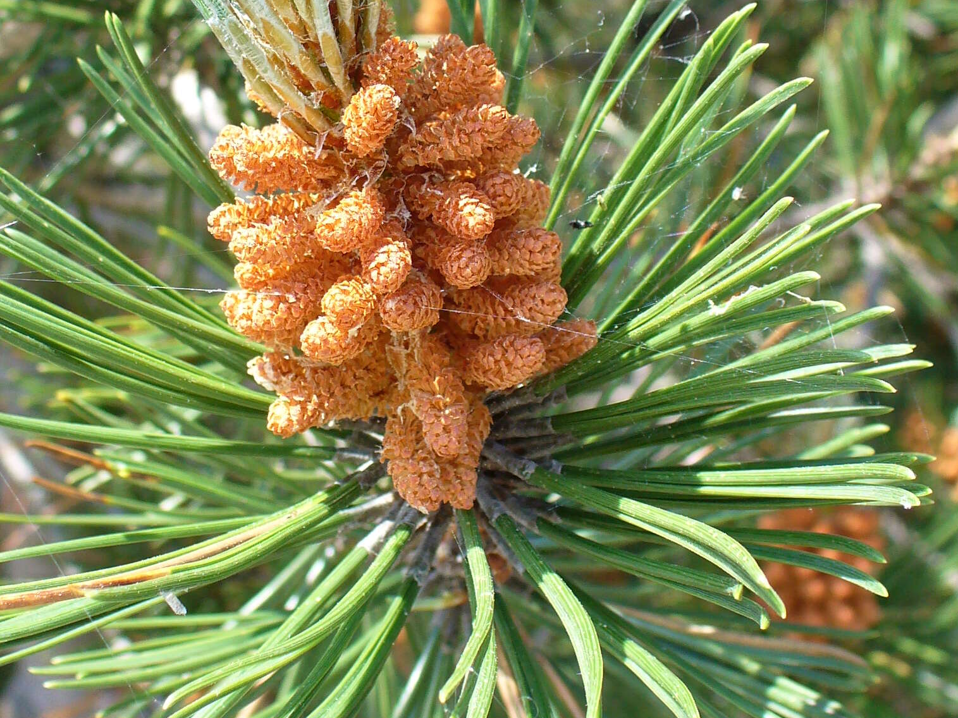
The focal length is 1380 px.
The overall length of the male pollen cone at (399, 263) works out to 4.0 centimetres.
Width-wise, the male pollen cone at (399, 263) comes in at 2.7 centimetres.
